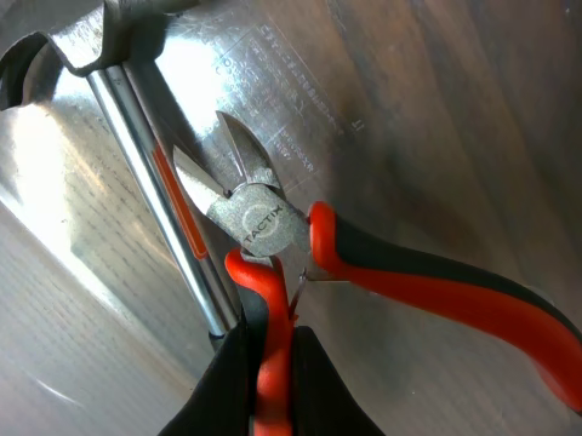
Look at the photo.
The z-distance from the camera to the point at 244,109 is 109 mm.
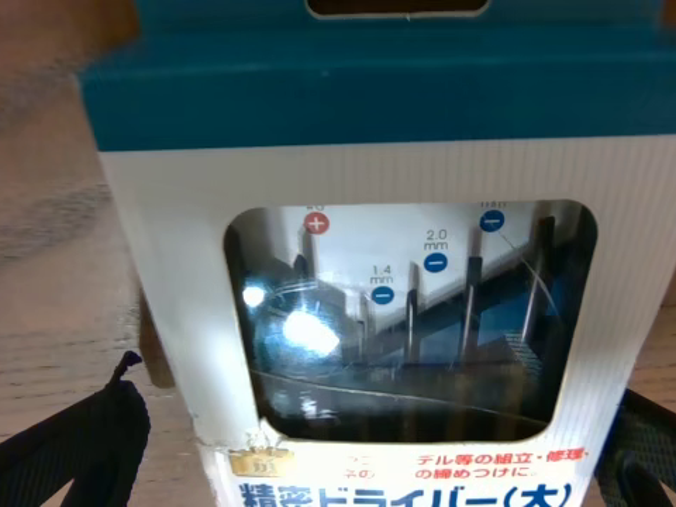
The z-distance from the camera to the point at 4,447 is 69 mm.
